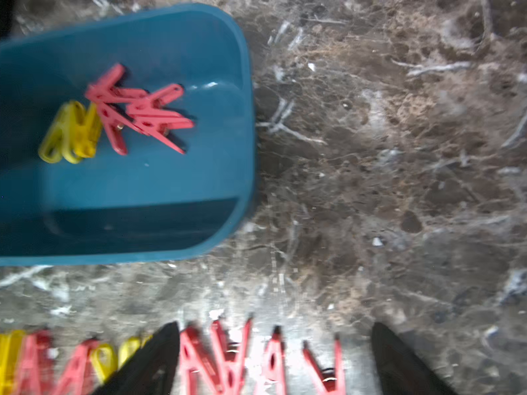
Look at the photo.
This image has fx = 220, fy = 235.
<question>Gripper needs to go left or right to reach the yellow clothespin near 103,356?</question>
<answer>Left</answer>
<question>Is the red peg near 34,368 sitting left or right of the fingertips?</question>
<answer>Left</answer>
<question>gripper pushed 8 centimetres where it points... still short of the red peg near 34,368?</question>
<answer>No</answer>
<question>Give the end-effector-frame move to the red clothespin near 76,379, all three parts. Roughly is fine.</question>
<answer>17 centimetres left, 13 centimetres down and 5 centimetres forward</answer>
<question>What is the remaining forward travel for the fingers to reach the yellow clothespin near 103,356? Roughly is fine.</question>
<answer>6 centimetres</answer>
